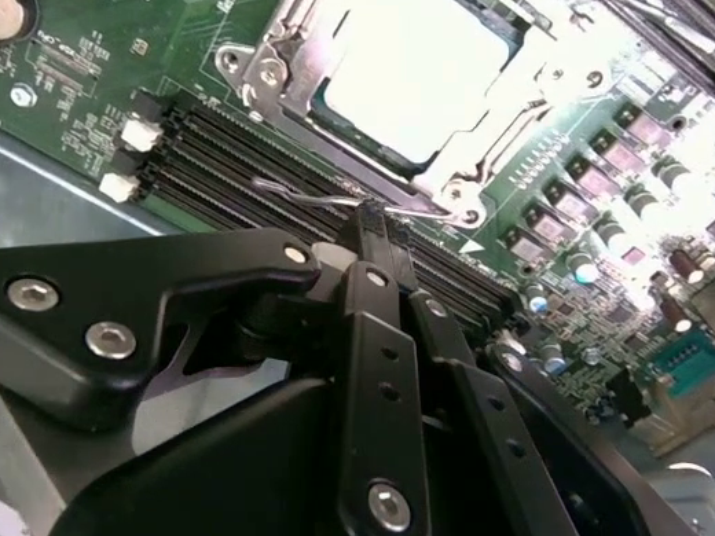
**Depth check: is the surface at x=359, y=458 in front of the surface at x=25, y=184 from the camera's point of view? True or false?**
true

**Give me the direct distance from the surface at x=567, y=340 to the surface at x=66, y=415. (in cm) Number only.**
19.7

**I wonder if the surface at x=487, y=308 is further away from the camera than the surface at x=17, y=434. True or false?**
true

**If you stretched a string from the surface at x=487, y=308 straight to the surface at x=695, y=429, how long would it be (cm)? Number only.**
9.0

**Tell me how far it is between the surface at x=25, y=184 and the surface at x=17, y=434. (in cm) Number only.**
13.4

**Need the farther of the surface at x=66, y=415 and the surface at x=567, y=340 from the camera.**
surface at x=567, y=340

